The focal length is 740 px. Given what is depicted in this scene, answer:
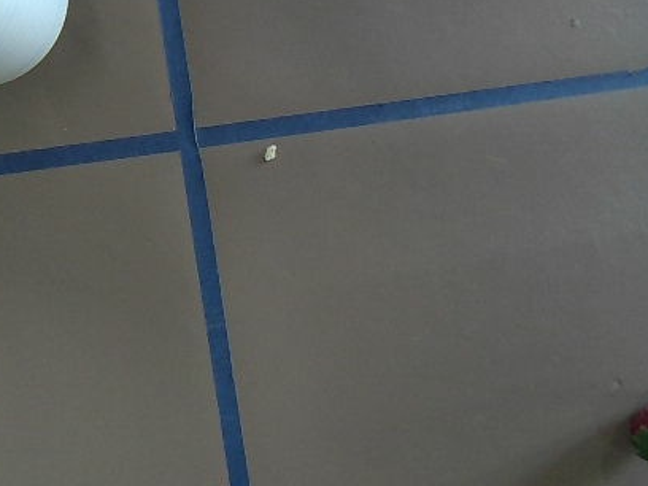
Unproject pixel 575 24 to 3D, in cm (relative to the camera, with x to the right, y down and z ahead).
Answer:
(12.9, -11.3, 38.3)

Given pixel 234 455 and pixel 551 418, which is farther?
pixel 551 418

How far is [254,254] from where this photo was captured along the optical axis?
363 mm

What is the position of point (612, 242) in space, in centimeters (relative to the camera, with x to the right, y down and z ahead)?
(15.1, -0.1, 39.7)

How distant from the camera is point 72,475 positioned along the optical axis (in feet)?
1.168

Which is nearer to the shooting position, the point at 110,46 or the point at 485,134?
the point at 110,46

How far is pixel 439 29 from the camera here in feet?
1.216

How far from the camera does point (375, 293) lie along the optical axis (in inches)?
14.80

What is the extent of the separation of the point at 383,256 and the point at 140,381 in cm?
13.5

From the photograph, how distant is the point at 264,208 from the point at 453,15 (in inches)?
5.37

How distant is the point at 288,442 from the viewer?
37.4 centimetres

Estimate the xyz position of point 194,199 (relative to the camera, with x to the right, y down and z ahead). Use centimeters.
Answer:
(-6.3, -2.1, 35.6)

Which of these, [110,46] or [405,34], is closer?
[110,46]

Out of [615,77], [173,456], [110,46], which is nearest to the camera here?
[110,46]

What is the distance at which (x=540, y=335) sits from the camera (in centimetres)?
39.4

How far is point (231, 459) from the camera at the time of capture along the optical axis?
370 millimetres

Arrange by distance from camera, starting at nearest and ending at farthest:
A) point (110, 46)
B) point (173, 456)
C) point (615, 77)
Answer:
point (110, 46)
point (173, 456)
point (615, 77)

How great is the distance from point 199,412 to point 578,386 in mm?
198

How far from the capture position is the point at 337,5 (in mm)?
360

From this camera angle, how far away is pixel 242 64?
0.354 meters

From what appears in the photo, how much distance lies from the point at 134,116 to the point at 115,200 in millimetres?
41

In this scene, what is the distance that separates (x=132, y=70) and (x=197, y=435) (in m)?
0.181

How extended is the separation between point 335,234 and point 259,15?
0.114 m
